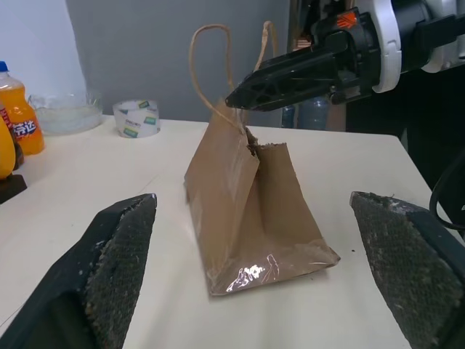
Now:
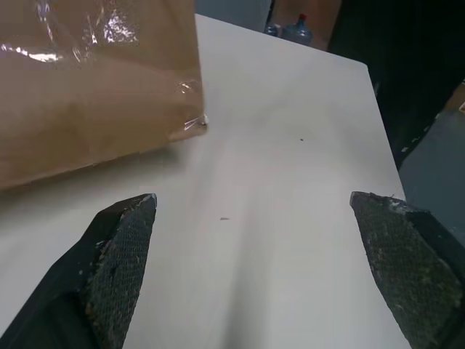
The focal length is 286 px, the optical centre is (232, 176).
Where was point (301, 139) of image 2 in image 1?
[353, 249]
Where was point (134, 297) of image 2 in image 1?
on the gripper
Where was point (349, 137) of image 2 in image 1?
hidden
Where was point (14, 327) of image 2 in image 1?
on the gripper
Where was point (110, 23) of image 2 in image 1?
hidden
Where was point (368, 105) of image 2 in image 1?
[414, 183]
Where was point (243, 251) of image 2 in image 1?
out of view
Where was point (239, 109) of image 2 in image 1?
hidden
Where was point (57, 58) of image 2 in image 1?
hidden
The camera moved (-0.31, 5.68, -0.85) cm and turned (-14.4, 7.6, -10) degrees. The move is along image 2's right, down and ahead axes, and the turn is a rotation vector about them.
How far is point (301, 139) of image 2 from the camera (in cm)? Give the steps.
Same point in image 1: (353, 249)
Lens distortion: small
Corrected for the turn = (353, 249) rotated by (14.4, -7.6, 10) degrees = (300, 189)
Parallax in y = 189 − 139 = 50 px
Pixels from centre = 189 − 176 = 13 px
Depth = (focal length × move down − pixels from centre × move ahead) / parallax = (286 × 5.68 − 13 × (-0.85)) / 50 = (1624.48 − (-11.05)) / 50 = 1635.53 / 50 = 32.7 cm
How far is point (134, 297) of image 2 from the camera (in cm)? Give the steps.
Same point in image 1: it moves with the camera, so can't triangulate
Estimated depth ≈ 8.1 cm
